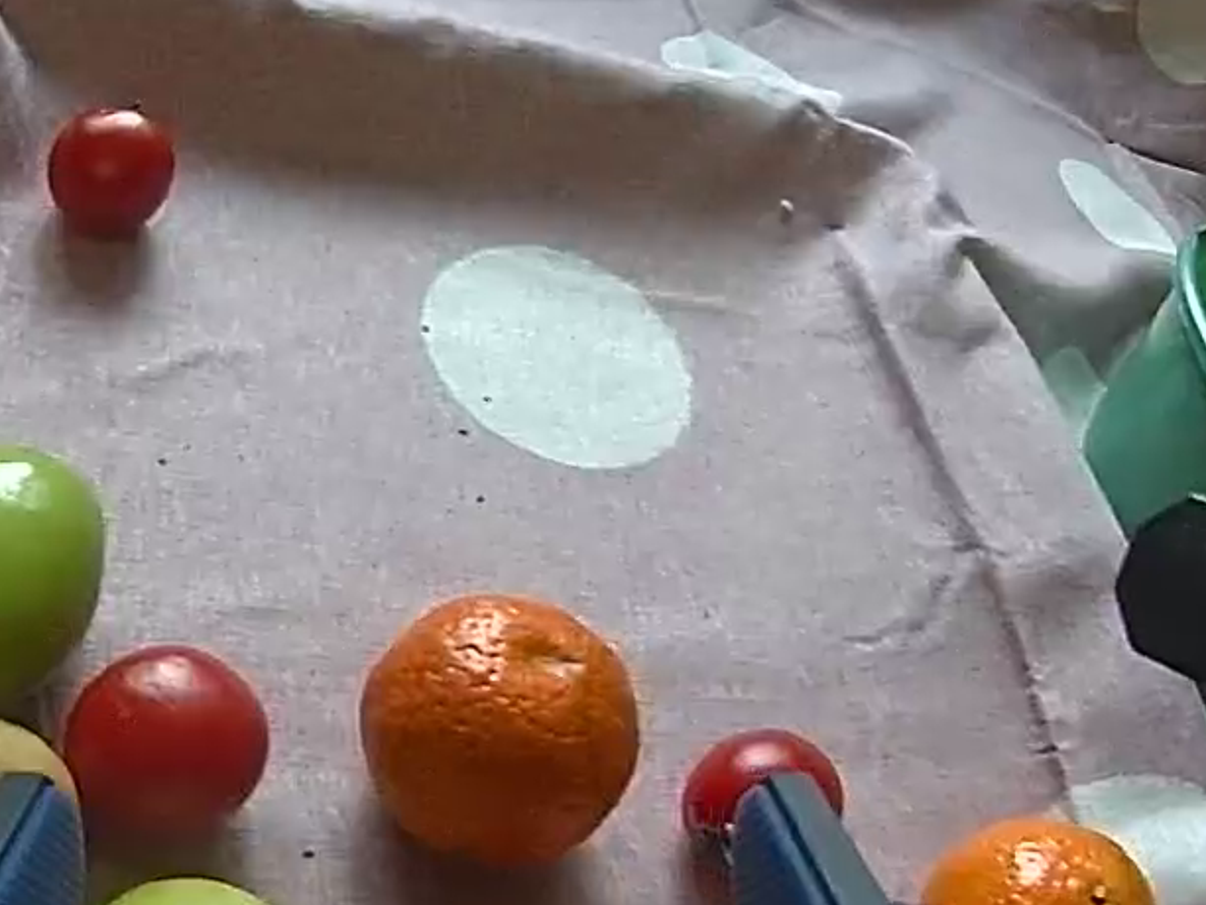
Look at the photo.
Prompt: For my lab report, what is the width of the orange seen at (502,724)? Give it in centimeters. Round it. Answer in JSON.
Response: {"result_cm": 4}

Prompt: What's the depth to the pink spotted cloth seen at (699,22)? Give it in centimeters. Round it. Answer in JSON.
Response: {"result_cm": 41}

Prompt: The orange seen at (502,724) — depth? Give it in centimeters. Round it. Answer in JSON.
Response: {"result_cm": 17}

